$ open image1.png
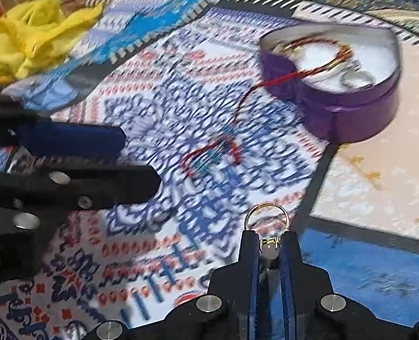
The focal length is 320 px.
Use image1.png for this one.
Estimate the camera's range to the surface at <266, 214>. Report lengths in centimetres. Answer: approx. 14.5 cm
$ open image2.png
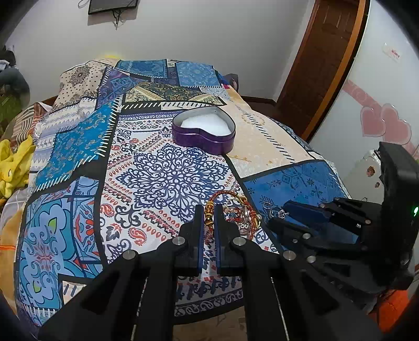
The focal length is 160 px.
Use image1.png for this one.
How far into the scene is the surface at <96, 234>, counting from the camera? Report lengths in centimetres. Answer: approx. 14.7 cm
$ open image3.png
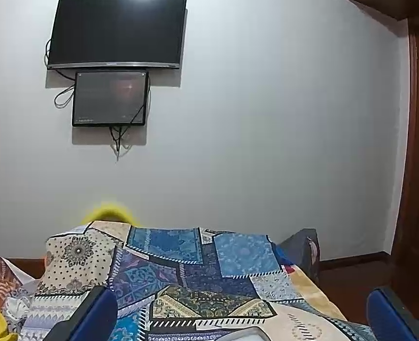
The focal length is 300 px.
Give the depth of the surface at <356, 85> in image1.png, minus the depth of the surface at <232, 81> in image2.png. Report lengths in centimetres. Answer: -118.7 cm
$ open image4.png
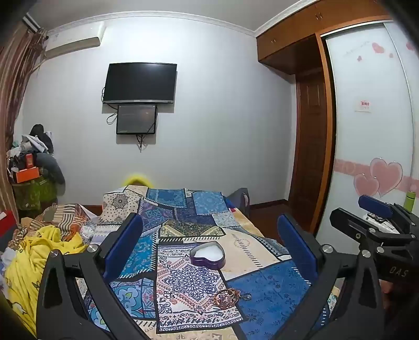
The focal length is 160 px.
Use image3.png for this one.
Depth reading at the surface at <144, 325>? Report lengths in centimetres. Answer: approx. 47.1 cm
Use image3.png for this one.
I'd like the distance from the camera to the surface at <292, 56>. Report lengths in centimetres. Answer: approx. 172.7 cm
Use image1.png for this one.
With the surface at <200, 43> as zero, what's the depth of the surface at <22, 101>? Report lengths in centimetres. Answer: approx. -5.9 cm
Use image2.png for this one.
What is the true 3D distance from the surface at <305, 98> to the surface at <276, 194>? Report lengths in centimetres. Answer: approx. 196.2 cm
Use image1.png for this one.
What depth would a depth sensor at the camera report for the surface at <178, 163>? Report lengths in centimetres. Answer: approx. 17.9 cm
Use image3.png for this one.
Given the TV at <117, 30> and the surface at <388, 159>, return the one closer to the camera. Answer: the TV at <117, 30>
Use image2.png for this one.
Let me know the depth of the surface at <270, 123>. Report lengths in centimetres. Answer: approx. 33.6 cm
